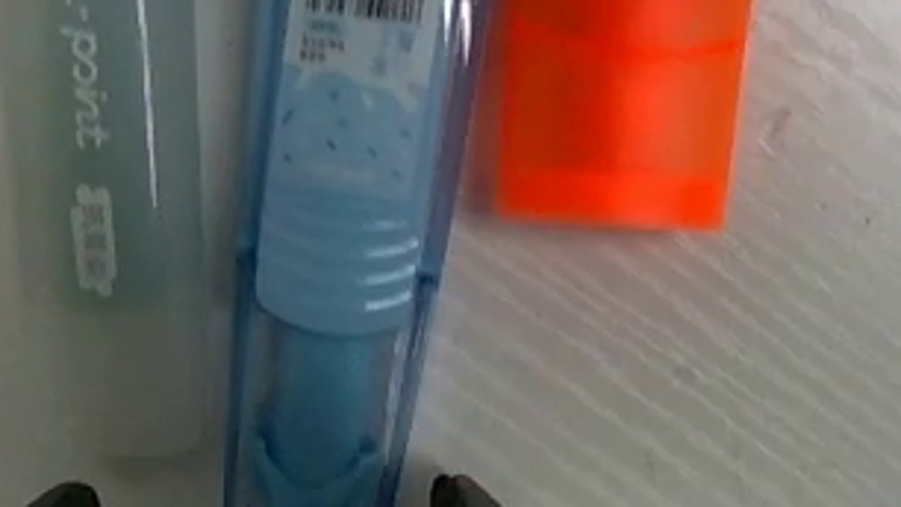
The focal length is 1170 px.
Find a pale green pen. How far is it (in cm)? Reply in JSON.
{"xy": [98, 84], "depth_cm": 13.6}
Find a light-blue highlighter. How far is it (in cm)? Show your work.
Pixel: (345, 231)
Endpoints: (236, 235), (444, 260)
Apparent size = √((444 − 236)² + (260 − 235)²) = 209 px
Physical size ≈ 2.5 cm
Depth = focal length × physical size / apparent size = 1170 × 2.5 / 209 = 14.0 cm
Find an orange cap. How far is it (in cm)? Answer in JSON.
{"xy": [625, 54], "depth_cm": 12.5}
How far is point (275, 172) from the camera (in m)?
0.133
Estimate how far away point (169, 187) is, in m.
0.139
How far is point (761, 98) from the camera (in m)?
0.138
